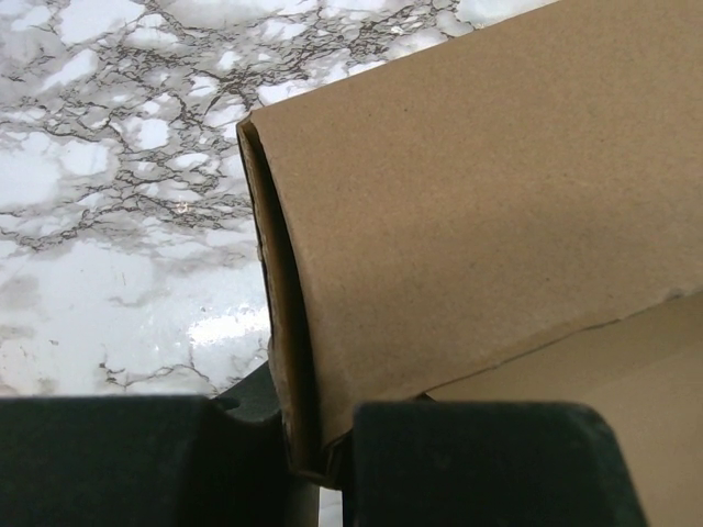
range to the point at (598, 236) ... 6.5 cm.
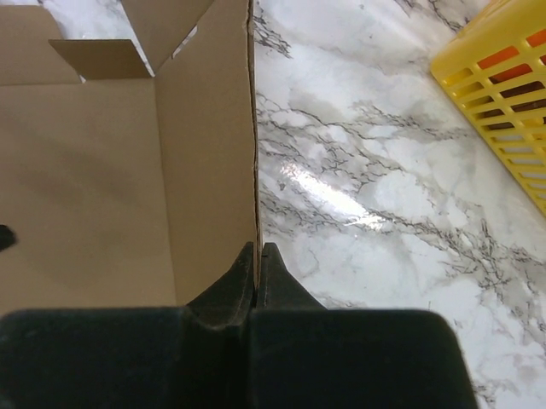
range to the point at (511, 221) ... 35.0 cm.
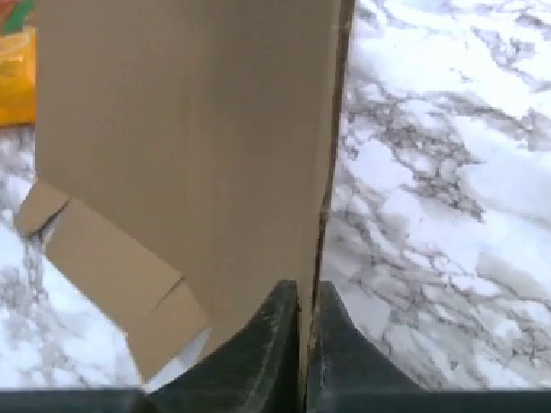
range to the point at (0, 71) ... 56.3 cm.
